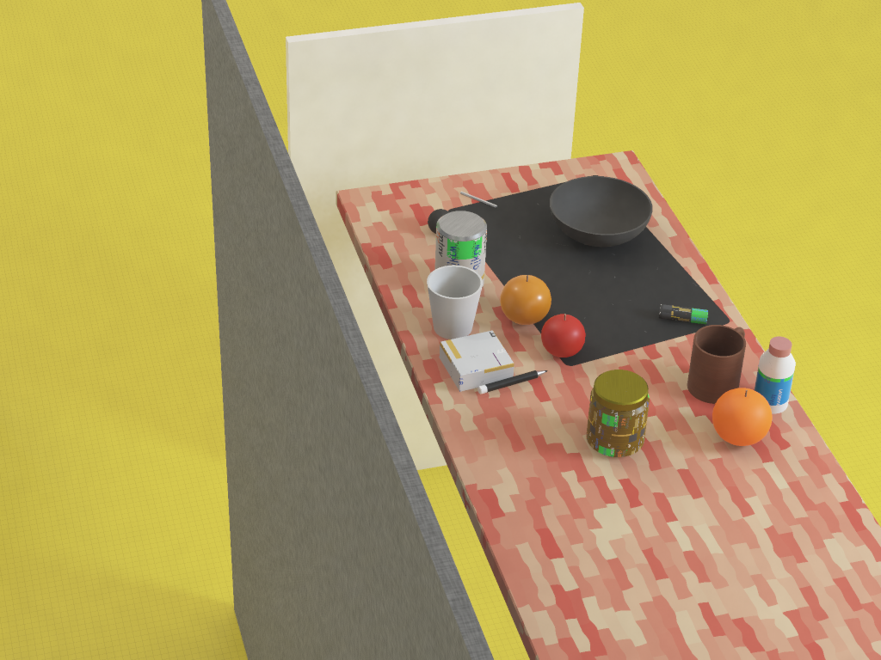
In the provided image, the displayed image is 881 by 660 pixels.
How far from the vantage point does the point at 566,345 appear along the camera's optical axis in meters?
2.692

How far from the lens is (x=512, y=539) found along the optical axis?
2439 mm

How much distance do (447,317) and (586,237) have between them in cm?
29.6

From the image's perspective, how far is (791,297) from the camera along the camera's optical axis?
4386mm

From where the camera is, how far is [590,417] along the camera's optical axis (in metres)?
2.551

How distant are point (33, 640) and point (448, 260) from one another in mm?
1238

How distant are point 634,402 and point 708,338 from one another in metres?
0.220

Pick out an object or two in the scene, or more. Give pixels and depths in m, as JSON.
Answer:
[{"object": "can", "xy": [461, 241], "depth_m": 2.763}, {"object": "battery", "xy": [683, 314], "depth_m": 2.788}]

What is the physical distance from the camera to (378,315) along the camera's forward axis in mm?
3613

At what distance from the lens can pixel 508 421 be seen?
8.584 ft

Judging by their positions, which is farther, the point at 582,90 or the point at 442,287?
the point at 582,90

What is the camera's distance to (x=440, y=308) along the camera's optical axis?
2.714 meters

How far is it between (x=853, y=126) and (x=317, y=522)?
289.1 cm

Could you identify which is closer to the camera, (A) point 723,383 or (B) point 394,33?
(A) point 723,383

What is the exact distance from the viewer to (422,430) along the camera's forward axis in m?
3.830

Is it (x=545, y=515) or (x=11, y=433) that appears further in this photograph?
(x=11, y=433)

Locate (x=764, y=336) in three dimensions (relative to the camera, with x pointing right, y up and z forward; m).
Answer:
(0.724, -0.014, 4.271)

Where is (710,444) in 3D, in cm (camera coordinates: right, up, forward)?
(36.6, -15.6, 259.2)
